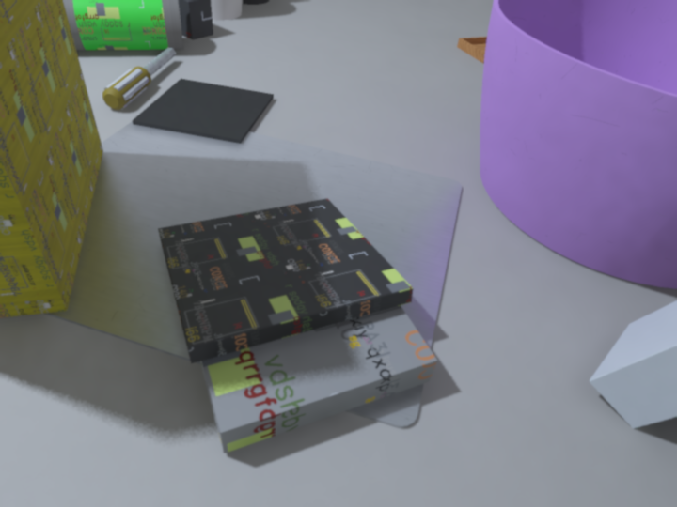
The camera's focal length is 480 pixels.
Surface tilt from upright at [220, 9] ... 6 degrees
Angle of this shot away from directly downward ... 48 degrees
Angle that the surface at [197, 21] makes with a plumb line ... 0 degrees
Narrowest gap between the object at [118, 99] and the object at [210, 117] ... 0.6 inches
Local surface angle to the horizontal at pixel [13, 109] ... 90 degrees
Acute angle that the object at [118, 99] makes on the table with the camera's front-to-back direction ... 4 degrees
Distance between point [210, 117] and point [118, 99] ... 2.9 inches
